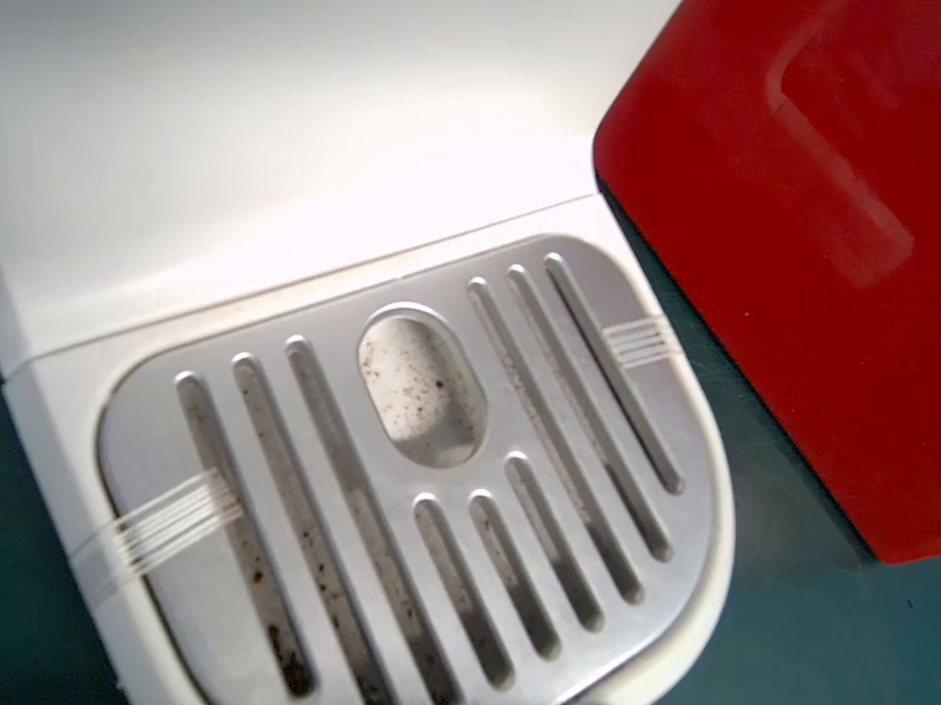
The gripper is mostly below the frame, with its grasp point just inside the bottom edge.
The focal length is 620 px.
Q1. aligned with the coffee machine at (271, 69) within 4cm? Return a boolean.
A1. False

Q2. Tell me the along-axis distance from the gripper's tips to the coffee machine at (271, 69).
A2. 2cm.

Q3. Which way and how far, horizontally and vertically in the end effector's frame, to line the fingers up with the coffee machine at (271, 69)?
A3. Left by 1cm; up by 8cm.

